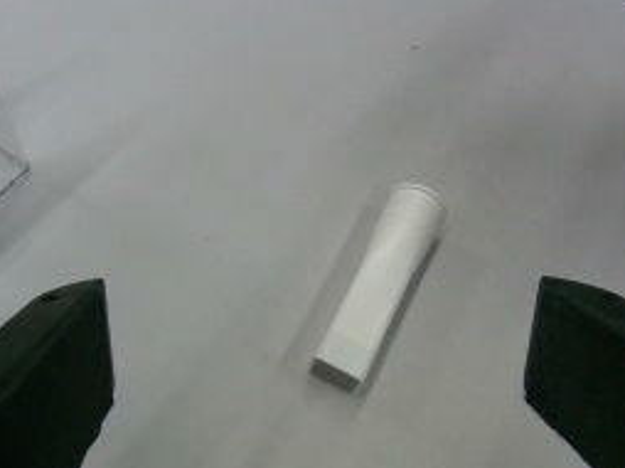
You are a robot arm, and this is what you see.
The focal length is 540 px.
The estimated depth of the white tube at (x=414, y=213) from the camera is 21.9 cm.
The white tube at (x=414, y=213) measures 1.9 cm across.
